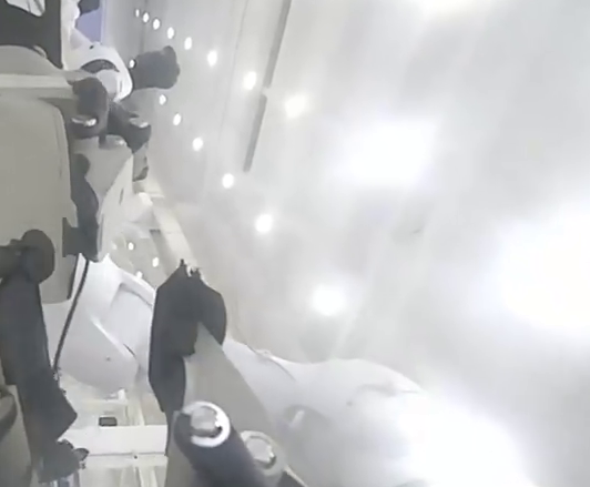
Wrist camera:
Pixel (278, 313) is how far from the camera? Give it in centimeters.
580.0 cm

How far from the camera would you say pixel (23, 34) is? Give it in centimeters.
21.3 cm

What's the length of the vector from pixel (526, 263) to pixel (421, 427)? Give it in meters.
3.969 m

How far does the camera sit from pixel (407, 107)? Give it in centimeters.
503.3 cm

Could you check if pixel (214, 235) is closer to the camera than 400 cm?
nope

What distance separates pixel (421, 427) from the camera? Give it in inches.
19.3 in

